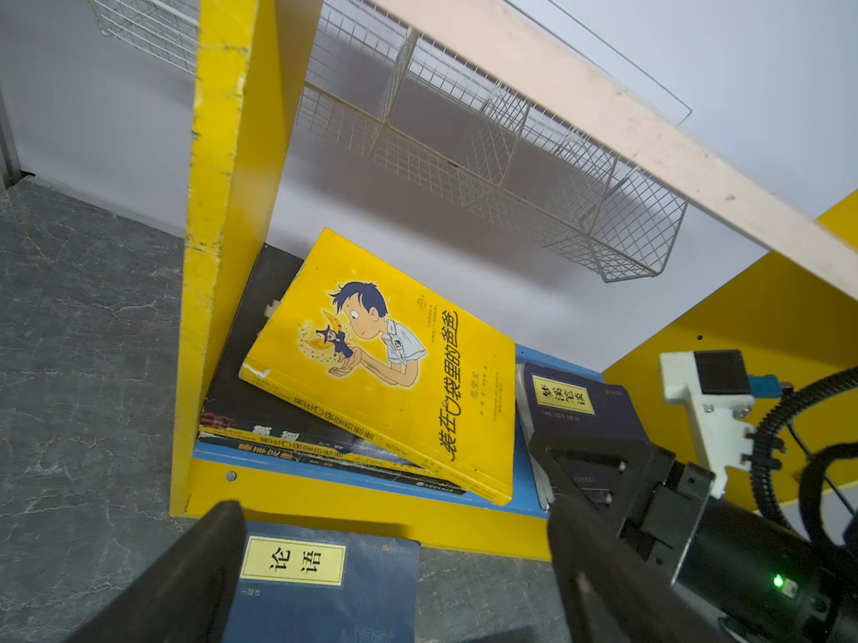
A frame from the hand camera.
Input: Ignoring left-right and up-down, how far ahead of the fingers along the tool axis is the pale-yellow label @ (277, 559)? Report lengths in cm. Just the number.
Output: 14.0
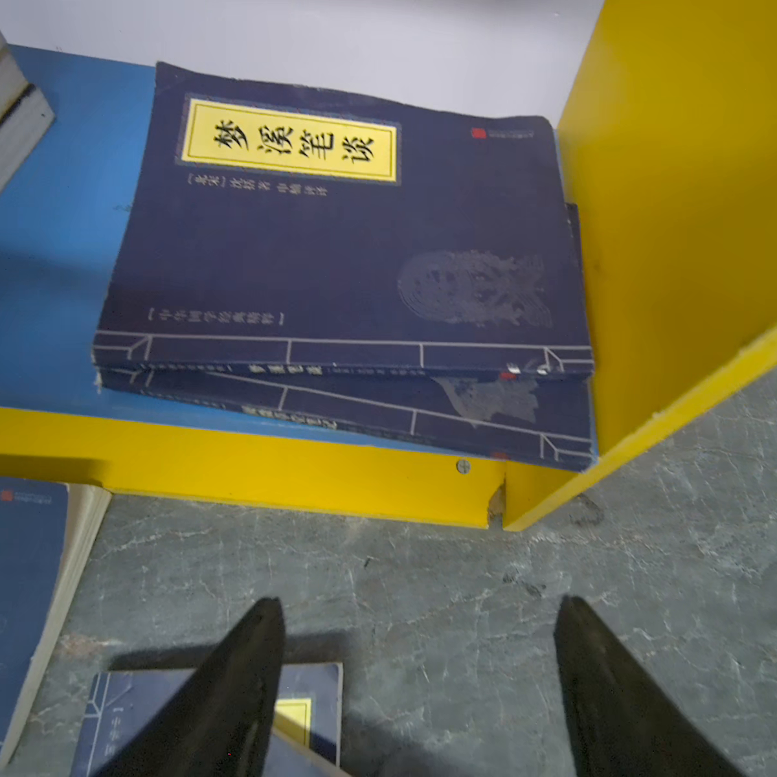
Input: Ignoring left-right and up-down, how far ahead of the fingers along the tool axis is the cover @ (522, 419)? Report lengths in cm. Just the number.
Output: 8.0
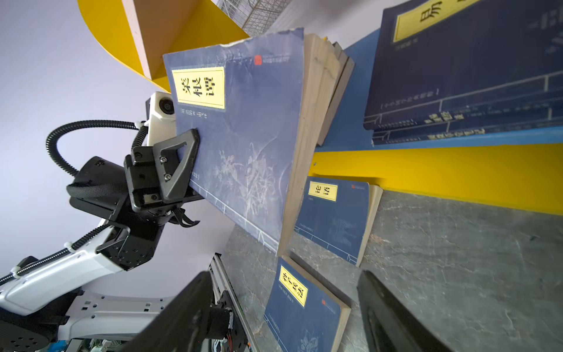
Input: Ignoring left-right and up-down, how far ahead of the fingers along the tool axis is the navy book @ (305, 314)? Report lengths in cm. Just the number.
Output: 14.5
